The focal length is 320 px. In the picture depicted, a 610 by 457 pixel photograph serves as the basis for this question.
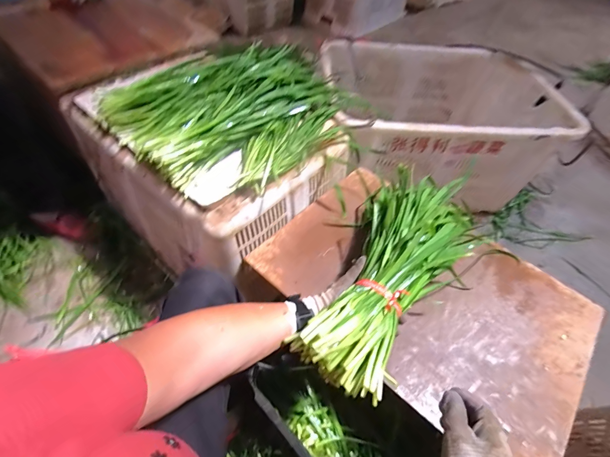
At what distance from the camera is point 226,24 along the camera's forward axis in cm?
189.0

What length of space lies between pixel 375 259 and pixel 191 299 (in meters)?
0.275

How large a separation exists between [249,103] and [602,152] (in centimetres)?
159.5

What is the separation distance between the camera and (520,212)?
1.109 m

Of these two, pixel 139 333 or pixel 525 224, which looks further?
pixel 525 224

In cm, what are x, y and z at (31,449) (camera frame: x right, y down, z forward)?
(-15.6, 12.6, 18.0)

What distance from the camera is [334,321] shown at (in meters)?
0.408

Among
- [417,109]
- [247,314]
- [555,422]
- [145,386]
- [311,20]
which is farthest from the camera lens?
[311,20]

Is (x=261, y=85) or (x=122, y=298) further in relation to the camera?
(x=122, y=298)

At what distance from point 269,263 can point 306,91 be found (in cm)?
39.4

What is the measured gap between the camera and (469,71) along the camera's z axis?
1124mm

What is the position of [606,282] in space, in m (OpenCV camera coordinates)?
(0.908, 0.164, 0.949)

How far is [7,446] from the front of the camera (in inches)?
6.81

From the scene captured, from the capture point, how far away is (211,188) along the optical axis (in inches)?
22.43

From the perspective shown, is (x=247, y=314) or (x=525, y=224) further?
(x=525, y=224)

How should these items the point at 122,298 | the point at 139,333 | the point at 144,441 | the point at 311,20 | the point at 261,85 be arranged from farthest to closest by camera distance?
the point at 311,20, the point at 122,298, the point at 261,85, the point at 139,333, the point at 144,441

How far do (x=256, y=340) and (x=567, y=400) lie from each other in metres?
0.474

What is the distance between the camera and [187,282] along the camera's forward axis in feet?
1.465

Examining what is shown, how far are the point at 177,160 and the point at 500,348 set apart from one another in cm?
62.5

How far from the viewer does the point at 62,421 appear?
20.5cm

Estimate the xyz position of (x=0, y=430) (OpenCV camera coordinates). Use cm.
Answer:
(-17.2, 11.4, 17.8)

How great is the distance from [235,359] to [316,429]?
26.9 centimetres

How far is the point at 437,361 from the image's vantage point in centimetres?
49.4
